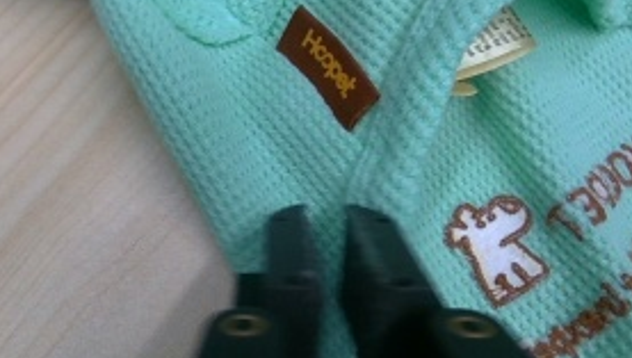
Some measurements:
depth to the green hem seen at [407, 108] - 4.0 in
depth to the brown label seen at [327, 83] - 4.3 in
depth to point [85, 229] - 4.5 in
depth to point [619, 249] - 4.6 in
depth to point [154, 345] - 4.1 in
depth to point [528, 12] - 5.1 in
